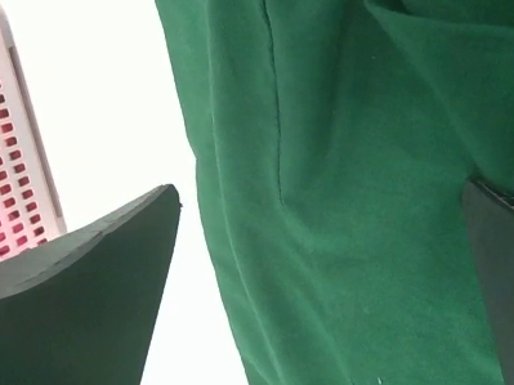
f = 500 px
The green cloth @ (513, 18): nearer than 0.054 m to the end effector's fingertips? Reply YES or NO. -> NO
